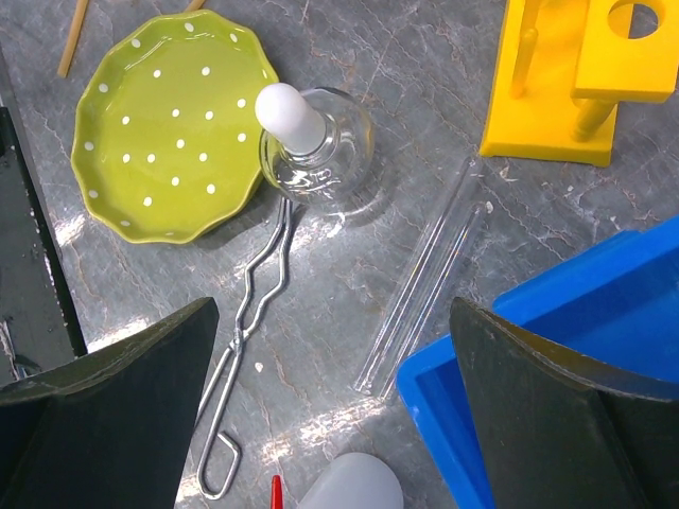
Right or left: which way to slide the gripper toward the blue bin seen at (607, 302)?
right
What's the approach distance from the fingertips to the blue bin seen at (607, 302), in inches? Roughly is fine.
2 inches
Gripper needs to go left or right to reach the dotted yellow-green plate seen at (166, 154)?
left
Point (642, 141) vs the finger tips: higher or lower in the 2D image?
higher
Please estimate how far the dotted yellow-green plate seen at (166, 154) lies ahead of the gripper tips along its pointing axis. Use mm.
209 millimeters
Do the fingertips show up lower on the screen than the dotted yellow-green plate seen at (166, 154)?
yes
